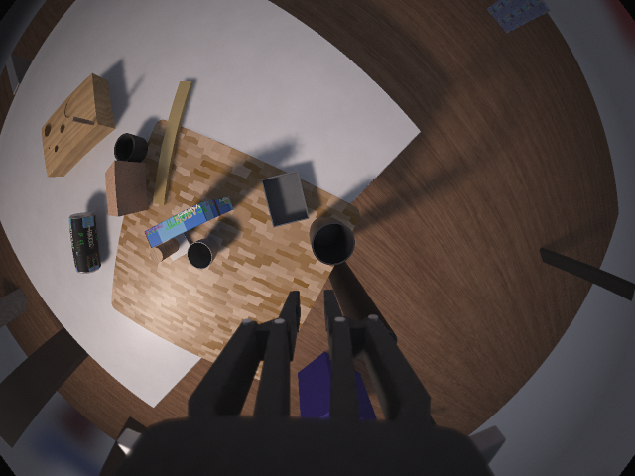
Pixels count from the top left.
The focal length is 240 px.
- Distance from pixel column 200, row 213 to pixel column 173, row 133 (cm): 21.2
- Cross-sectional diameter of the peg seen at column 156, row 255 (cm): 2.6
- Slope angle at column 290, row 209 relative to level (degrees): 0
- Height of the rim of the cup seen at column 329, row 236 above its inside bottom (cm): 8.7
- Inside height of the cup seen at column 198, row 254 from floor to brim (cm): 5.0
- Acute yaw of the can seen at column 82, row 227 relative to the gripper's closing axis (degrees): 84
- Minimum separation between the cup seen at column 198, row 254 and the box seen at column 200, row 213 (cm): 2.2
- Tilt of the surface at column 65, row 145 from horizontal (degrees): 1
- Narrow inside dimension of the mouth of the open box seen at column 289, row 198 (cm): 5.7
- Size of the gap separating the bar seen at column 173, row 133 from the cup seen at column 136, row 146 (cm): 3.8
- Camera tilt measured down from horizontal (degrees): 76
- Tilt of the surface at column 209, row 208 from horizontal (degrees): 90
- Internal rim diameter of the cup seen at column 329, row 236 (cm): 5.6
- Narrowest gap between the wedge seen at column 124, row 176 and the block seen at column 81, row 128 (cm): 7.4
